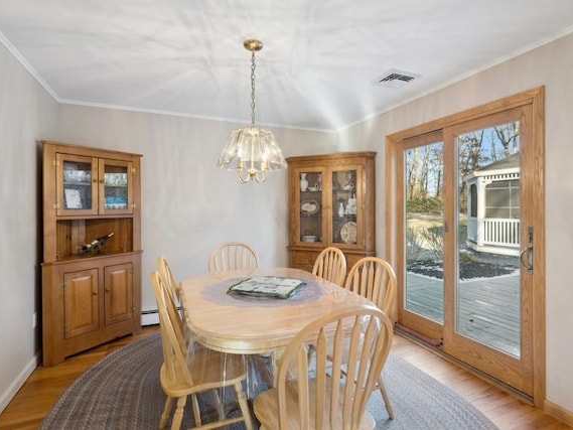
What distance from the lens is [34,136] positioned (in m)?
2.80

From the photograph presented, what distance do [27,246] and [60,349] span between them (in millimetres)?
896

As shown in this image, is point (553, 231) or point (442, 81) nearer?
point (553, 231)

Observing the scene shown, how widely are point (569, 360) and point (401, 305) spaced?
1.57 meters

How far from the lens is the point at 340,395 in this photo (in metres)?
1.55

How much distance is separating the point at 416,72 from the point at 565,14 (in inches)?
37.7

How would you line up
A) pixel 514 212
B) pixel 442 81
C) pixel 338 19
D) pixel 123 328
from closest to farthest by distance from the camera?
pixel 338 19
pixel 514 212
pixel 442 81
pixel 123 328

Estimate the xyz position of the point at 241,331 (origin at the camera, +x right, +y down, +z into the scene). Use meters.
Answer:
(-0.19, 0.50, 1.43)

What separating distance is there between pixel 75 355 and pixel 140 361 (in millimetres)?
628

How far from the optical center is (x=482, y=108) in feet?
8.02

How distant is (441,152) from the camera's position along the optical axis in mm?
2958

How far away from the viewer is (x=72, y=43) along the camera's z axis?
88.4 inches

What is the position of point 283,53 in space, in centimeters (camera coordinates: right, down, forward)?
(-2, -111, 231)

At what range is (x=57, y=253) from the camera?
3111 millimetres

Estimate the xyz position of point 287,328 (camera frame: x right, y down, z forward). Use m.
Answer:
(0.01, 0.50, 1.46)

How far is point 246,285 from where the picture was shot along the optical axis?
2.13 metres

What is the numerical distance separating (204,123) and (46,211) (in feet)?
5.95

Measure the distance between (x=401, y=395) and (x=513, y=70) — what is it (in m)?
2.35

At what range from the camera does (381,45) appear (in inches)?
85.9

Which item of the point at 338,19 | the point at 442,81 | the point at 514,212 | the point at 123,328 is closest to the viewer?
the point at 338,19

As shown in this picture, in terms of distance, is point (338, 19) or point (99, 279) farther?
point (99, 279)

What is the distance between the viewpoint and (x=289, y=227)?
418cm

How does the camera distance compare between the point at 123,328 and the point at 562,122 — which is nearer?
the point at 562,122
